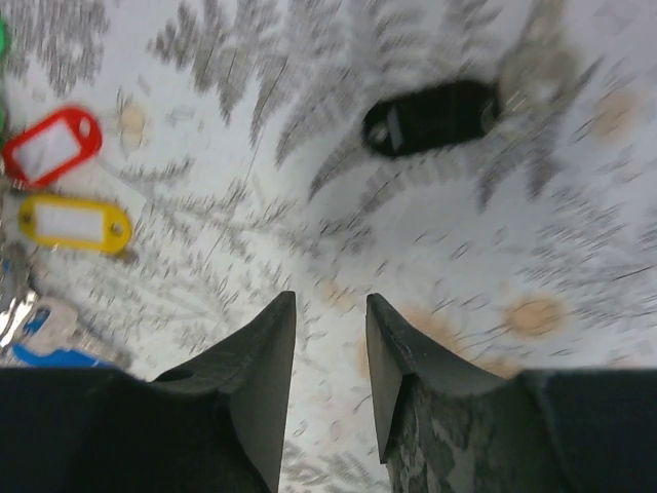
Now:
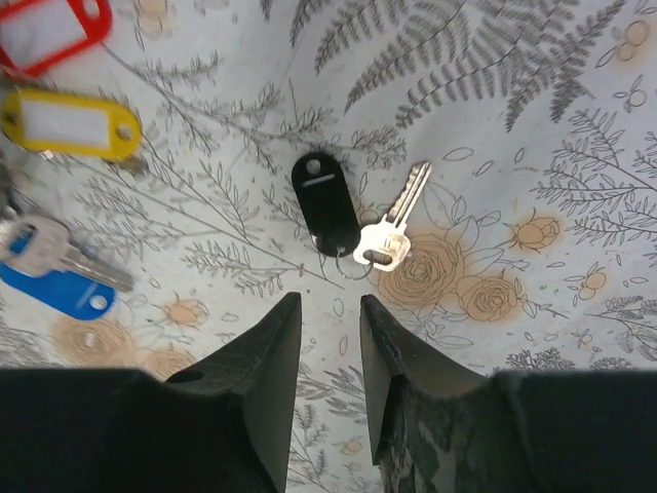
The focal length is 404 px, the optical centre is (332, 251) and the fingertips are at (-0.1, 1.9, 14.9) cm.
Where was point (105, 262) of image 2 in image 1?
[107, 341]
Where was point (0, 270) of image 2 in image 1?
[13, 350]
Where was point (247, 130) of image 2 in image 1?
[221, 222]
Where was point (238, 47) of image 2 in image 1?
[205, 150]
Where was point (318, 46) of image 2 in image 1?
[276, 145]
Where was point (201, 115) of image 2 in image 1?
[179, 211]
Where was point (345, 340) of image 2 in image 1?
[337, 425]
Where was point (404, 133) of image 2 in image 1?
[370, 219]
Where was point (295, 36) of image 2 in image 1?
[253, 138]
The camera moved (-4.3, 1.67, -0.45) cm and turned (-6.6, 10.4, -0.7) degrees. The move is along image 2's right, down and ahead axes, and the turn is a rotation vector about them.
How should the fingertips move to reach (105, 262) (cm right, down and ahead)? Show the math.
Match in image 1: (107, 341)
Lens distortion: small
Without the rotation = (107, 341) rotated by (6.6, -10.4, 0.7) degrees = (4, 298)
Disparity in x = 4 - 105 = -101 px
Pixels from centre = 4 - 332 = -328 px
Depth = (focal length * move right - pixels from centre * move ahead) / disparity = (404 * (-4.3) - (-328) * (-0.45)) / (-101) = (-1737.2 - 147.6) / (-101) = -1884.8 / (-101) = 18.7 cm
Right of the camera = (x - centre x) * depth / focal length = (105 - 332) * 18.7 / 404 = -10.5 cm
Down from the camera = (y - centre y) * depth / focal length = (262 - 251) * 18.7 / 404 = 0.5 cm
From the fingertips = (right, down, depth) - fingertips = (-10.5, 0.5, 18.7) - (-0.1, 1.9, 14.9) = (-10.4, -1.4, 3.8) cm
Between the fingers? no
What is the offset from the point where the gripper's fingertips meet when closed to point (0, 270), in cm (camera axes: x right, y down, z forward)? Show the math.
Match in image 1: (13, 350)
Lens distortion: small
Without the rotation = (13, 350) rotated by (6.6, -10.4, 0.7) degrees = (-119, 310)
Disparity in x = -119 - 0 = -119 px
Pixels from centre = -119 - 332 = -451 px
Depth = (focal length * move right - pixels from centre * move ahead) / disparity = (404 * (-4.3) - (-451) * (-0.45)) / (-119) = (-1737.2 - 202.95) / (-119) = -1940.15 / (-119) = 16.3 cm
Right of the camera ≈ -13.6 cm
Down from the camera ≈ 0.8 cm
From the fingertips = (right, down, depth) - fingertips = (-13.6, 0.8, 16.3) - (-0.1, 1.9, 14.9) = (-13.5, -1.1, 1.4) cm
Between the fingers? no
